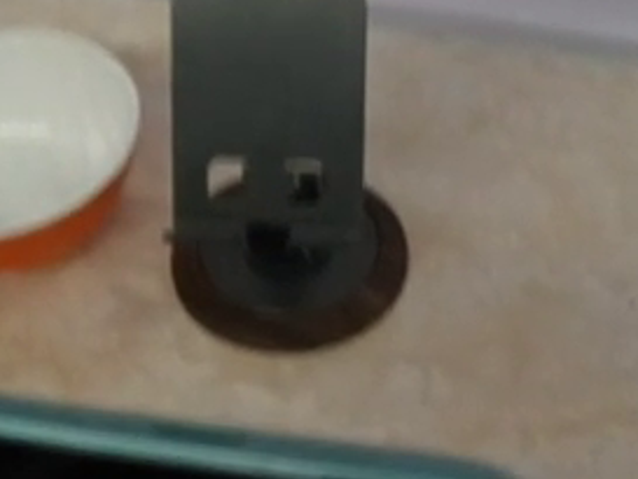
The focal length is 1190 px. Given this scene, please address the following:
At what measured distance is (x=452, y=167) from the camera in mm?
510

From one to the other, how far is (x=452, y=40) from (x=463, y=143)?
72mm

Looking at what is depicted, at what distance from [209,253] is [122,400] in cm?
7.1

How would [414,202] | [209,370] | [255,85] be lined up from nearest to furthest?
[255,85]
[209,370]
[414,202]

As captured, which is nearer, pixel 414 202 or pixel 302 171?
pixel 302 171

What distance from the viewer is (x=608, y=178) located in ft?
1.65

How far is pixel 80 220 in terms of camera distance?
43.7cm

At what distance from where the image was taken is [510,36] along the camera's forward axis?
59.5cm

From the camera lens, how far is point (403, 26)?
593mm

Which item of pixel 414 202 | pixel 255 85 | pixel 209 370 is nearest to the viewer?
pixel 255 85

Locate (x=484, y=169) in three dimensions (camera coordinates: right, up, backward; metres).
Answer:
(0.071, 0.030, -0.508)

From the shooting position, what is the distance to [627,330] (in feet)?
1.47

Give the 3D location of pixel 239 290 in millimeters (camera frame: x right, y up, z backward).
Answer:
(-30, -20, -456)

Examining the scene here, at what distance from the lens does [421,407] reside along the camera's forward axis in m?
0.43

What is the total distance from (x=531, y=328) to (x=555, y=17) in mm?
204

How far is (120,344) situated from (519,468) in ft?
0.51

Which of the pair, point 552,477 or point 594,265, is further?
point 594,265

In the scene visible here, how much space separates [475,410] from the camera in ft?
1.40

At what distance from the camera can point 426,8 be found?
60.4cm

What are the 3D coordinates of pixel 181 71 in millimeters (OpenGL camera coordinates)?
(-48, 58, -407)

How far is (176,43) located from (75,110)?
0.10 meters

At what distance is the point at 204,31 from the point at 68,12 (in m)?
0.21
